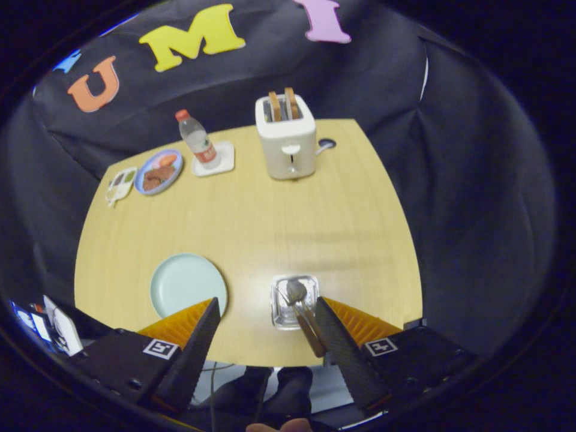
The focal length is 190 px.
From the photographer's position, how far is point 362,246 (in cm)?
37.8

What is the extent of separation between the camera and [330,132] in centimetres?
56.0

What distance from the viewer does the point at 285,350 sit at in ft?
0.942

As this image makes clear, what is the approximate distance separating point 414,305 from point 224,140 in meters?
0.769

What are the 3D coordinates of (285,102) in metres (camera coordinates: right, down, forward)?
(0.001, -0.302, 0.376)

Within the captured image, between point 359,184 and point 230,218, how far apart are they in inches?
12.95

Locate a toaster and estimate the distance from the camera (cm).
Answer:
(288, 141), 34.8 cm

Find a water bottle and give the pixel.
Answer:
[197, 141]

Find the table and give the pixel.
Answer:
(263, 210)

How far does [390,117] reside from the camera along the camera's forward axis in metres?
0.642

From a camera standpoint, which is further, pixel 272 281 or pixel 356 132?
pixel 356 132

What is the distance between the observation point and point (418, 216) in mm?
736

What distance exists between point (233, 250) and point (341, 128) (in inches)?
21.46

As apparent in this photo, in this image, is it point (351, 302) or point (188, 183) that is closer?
point (351, 302)

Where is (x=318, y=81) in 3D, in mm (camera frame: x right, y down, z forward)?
(125, -550, 520)

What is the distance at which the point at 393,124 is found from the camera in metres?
0.668

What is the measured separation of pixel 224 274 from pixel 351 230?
0.953 ft

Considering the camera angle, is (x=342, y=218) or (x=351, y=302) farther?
(x=342, y=218)

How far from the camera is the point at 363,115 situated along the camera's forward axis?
0.655 metres

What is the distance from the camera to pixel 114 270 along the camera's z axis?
374 millimetres
